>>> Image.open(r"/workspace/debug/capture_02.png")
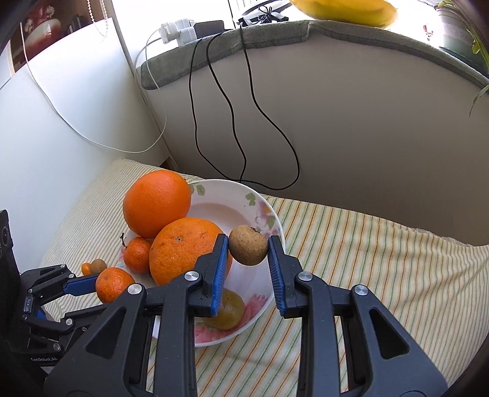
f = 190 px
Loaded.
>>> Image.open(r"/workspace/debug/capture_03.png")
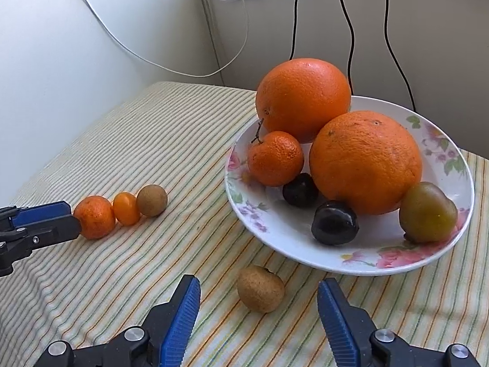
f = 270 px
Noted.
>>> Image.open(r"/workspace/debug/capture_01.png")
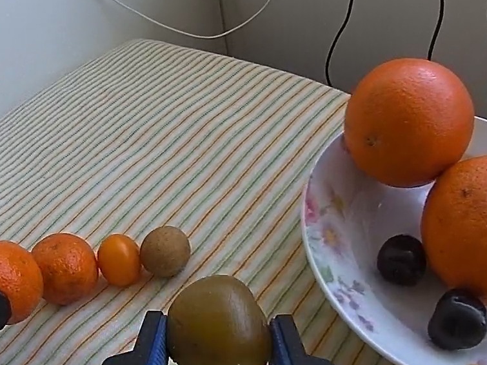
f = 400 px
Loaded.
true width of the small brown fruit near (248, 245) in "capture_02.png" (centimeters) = 3
